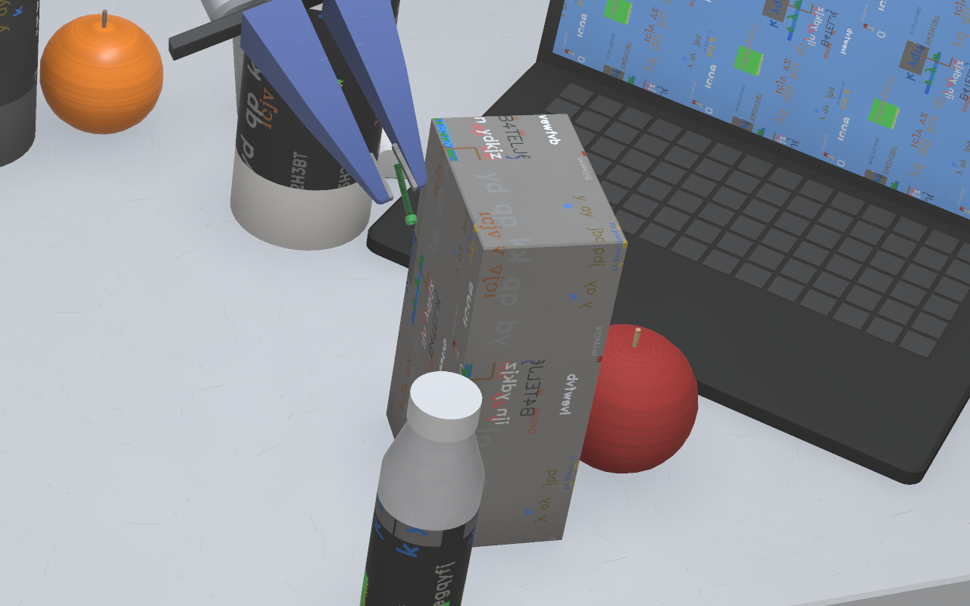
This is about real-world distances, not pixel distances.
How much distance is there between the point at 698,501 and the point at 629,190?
9.27 inches

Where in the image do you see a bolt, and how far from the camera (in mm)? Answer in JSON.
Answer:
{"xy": [410, 217], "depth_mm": 1025}

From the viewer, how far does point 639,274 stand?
4.331 ft

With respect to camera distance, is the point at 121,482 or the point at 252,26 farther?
the point at 121,482

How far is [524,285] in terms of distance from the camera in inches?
41.76

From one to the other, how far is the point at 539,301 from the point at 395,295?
0.782 feet

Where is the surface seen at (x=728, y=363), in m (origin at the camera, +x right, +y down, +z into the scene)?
(0.125, 0.031, 1.273)

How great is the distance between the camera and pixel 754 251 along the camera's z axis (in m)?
1.349

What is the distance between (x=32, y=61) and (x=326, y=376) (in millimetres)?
243

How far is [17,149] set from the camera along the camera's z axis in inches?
52.69

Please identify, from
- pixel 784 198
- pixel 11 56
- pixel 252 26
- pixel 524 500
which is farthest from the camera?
pixel 784 198

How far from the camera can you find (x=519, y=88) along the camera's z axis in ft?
4.732

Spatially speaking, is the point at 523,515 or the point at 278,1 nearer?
the point at 278,1

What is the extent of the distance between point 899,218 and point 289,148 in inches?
13.98

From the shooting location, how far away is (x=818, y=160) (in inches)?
55.69

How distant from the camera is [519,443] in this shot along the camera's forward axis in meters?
1.122

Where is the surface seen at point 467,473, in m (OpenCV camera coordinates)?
(-0.007, 0.071, 1.037)

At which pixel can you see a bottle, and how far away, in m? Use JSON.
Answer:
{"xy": [427, 498], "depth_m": 1.034}

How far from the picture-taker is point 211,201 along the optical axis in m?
1.338
